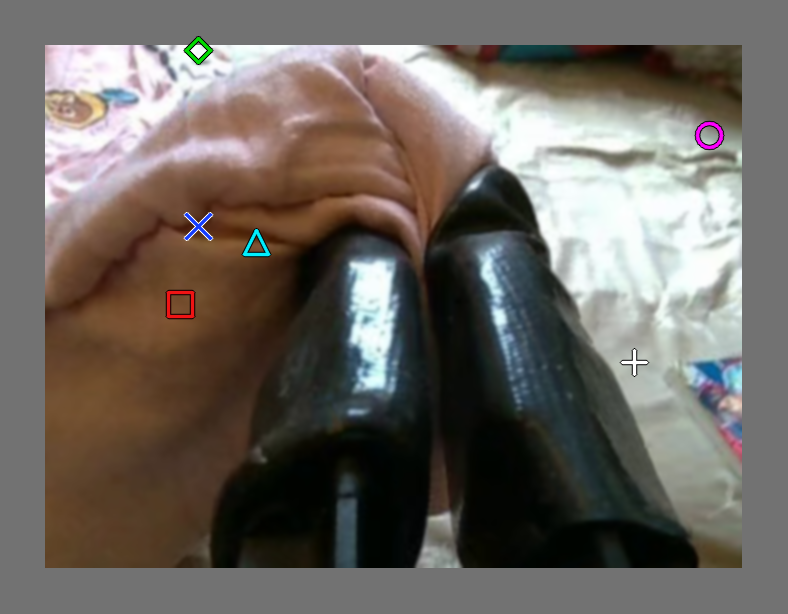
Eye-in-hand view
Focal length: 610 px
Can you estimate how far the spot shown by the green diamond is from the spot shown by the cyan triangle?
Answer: 0.954 m
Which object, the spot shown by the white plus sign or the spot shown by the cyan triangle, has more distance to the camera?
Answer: the spot shown by the white plus sign
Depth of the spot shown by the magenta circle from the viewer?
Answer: 1.077 m
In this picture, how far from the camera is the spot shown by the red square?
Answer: 0.086 m
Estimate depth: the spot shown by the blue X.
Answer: 0.084 m
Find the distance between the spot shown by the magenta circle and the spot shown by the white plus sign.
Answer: 0.613 m
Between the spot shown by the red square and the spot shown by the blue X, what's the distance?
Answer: 0.012 m
